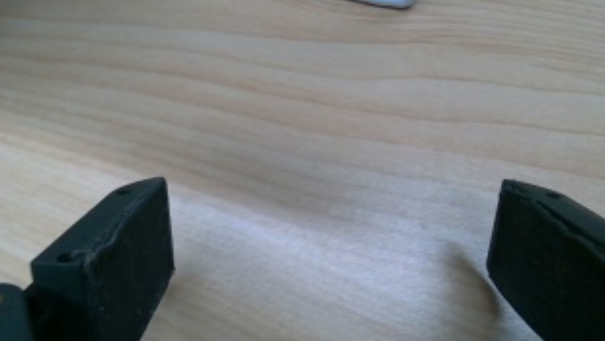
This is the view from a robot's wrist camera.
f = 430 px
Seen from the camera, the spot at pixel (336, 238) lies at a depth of 11.0 cm.
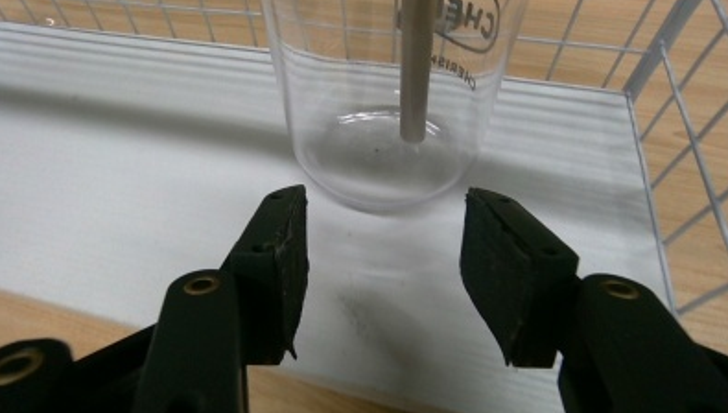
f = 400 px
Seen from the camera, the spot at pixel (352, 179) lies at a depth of 13.7 cm.
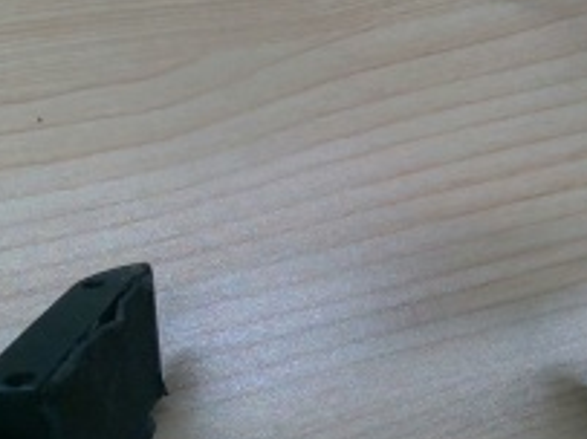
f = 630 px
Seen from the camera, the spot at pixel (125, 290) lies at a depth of 8.2 cm.
